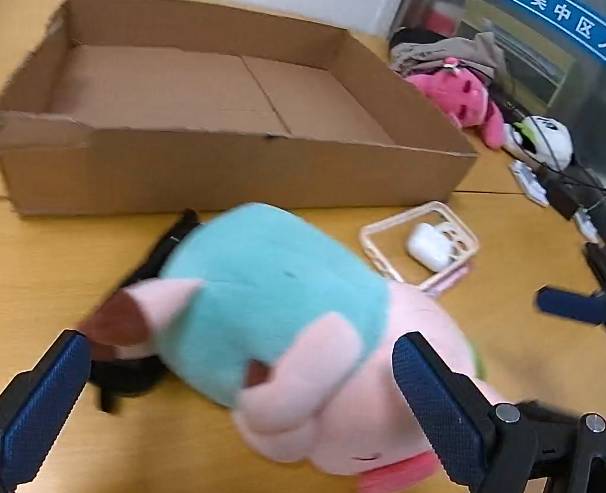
The distance from the camera to the spot at pixel column 235, row 198 minus the distance to the spot at pixel column 451, row 381 comes out to 16.0 cm.
Measured point to point, the spot at pixel column 284, row 421 and the spot at pixel column 334, row 436 are 2.2 cm apart.
By my estimate, the spot at pixel column 334, row 436 is 13.0 cm from the camera.
